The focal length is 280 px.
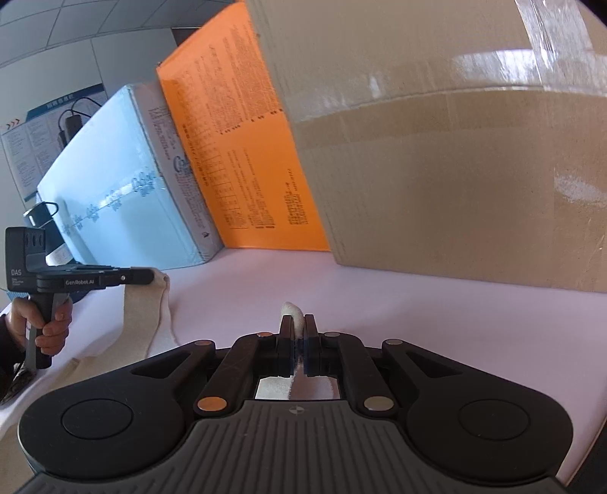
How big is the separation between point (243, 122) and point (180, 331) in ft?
0.759

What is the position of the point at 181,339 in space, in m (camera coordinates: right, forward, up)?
(-0.111, 0.254, -0.084)

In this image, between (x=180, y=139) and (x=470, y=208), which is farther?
(x=180, y=139)

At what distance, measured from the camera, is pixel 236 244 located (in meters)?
0.401

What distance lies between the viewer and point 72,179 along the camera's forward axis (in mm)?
406

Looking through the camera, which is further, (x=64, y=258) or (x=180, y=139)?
(x=64, y=258)

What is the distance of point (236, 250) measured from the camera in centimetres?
39.9

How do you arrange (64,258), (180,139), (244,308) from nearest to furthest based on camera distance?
(244,308)
(180,139)
(64,258)

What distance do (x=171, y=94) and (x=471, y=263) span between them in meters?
0.396

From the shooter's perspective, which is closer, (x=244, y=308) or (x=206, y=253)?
(x=244, y=308)

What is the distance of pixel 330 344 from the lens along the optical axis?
100 millimetres

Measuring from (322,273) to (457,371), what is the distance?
209mm

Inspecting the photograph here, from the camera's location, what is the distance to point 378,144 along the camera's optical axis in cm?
18.3

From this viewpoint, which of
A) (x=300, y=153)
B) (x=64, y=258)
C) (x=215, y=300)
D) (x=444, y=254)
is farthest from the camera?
(x=64, y=258)

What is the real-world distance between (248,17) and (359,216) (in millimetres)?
222

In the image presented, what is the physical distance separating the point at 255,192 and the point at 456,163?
0.762 ft

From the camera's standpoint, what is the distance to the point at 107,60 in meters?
1.961

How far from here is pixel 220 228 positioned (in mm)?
402

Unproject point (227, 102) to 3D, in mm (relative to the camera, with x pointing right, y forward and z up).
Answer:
(-75, 277, 168)

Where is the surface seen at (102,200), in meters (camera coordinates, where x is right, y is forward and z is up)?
(-0.336, 0.406, 0.092)

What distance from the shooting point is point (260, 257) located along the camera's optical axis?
0.354 meters

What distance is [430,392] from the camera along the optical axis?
56mm

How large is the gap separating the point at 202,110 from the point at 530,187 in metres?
0.344
